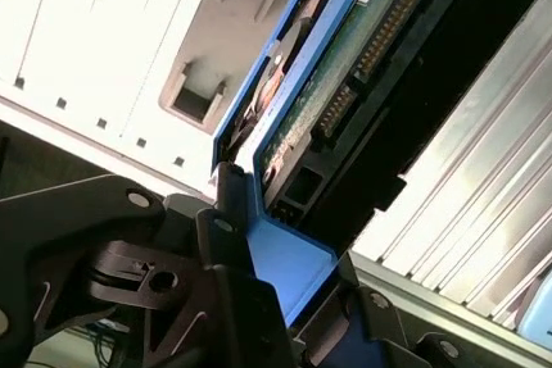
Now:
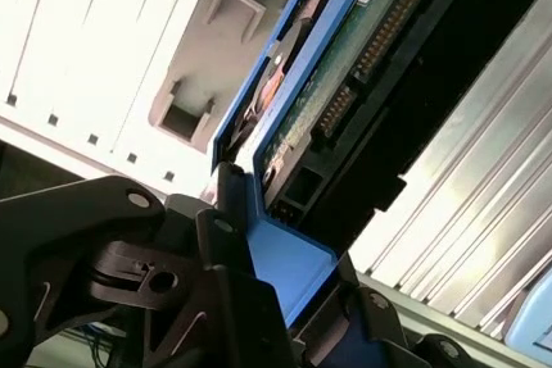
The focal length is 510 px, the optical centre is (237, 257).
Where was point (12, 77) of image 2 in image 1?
[20, 59]
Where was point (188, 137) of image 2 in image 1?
[199, 119]
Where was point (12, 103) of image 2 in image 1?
[19, 86]
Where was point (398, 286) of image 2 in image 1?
[409, 275]
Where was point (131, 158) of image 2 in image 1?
[140, 142]
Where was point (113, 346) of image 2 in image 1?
[116, 342]
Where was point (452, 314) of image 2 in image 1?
[464, 303]
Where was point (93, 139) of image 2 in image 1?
[101, 123]
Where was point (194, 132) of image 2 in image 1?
[206, 114]
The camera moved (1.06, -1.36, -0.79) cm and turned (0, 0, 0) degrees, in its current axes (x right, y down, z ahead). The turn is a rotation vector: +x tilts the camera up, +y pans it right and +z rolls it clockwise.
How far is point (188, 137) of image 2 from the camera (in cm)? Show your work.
Same point in image 1: (199, 119)
Lens distortion: small
With the camera's turn undone = (199, 119) rotated by (0, 0, 0) degrees = (199, 119)
Disparity in y = 119 - 137 = -18 px
Pixels from centre = 119 - 257 = -138 px
Depth = (focal length × move down - pixels from centre × move ahead) / disparity = (510 × (-1.36) - (-138) × (-0.79)) / (-18) = (-693.6 - 109.02) / (-18) = -802.62 / (-18) = 44.6 cm
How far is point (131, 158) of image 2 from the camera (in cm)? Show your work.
Same point in image 1: (140, 142)
Lens distortion: small
With the camera's turn undone = (140, 142) rotated by (0, 0, 0) degrees = (140, 142)
Disparity in y = 142 - 158 = -16 px
Pixels from centre = 142 - 257 = -115 px
Depth = (focal length × move down - pixels from centre × move ahead) / disparity = (510 × (-1.36) - (-115) × (-0.79)) / (-16) = (-693.6 - 90.85) / (-16) = -784.45 / (-16) = 49.0 cm
